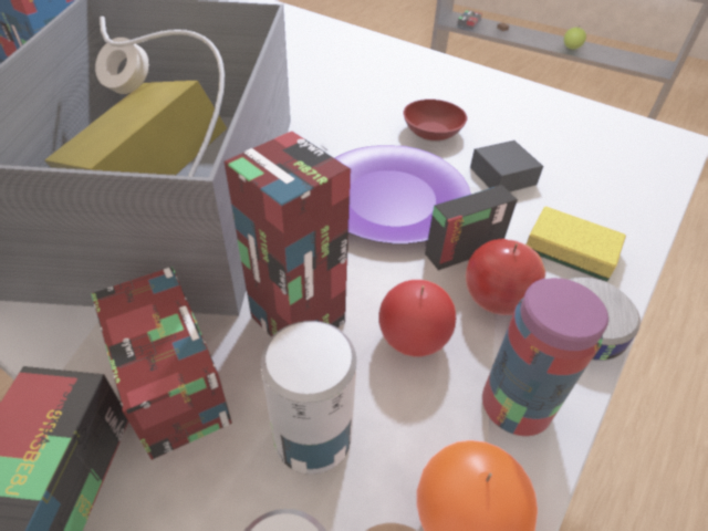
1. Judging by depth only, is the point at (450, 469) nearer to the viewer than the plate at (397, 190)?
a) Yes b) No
a) Yes
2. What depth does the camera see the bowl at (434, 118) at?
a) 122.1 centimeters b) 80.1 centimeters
b) 80.1 centimeters
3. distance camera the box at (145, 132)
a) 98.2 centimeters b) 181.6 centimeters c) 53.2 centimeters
c) 53.2 centimeters
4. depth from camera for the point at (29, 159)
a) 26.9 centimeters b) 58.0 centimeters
b) 58.0 centimeters
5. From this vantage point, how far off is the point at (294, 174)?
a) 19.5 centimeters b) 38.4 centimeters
b) 38.4 centimeters
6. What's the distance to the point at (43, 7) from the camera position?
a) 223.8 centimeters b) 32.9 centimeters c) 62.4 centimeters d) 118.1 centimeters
d) 118.1 centimeters
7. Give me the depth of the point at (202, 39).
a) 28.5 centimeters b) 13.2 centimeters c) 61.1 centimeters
c) 61.1 centimeters
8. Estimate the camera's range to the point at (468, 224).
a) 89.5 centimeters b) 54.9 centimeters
b) 54.9 centimeters
